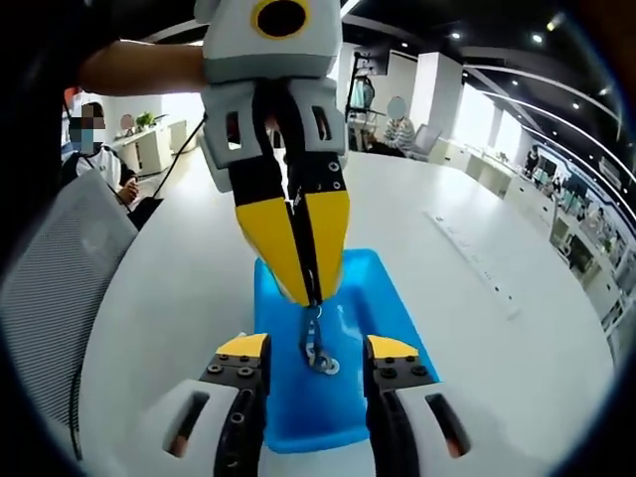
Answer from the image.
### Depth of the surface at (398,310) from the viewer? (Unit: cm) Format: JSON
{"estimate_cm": 16.3}

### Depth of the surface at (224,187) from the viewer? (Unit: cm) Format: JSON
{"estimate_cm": 9.0}

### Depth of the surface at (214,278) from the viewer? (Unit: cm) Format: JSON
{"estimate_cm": 22.9}

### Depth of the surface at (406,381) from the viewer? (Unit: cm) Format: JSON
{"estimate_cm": 6.3}

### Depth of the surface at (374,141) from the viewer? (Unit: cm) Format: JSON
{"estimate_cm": 201.3}

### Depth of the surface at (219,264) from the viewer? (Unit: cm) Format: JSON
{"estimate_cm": 24.8}

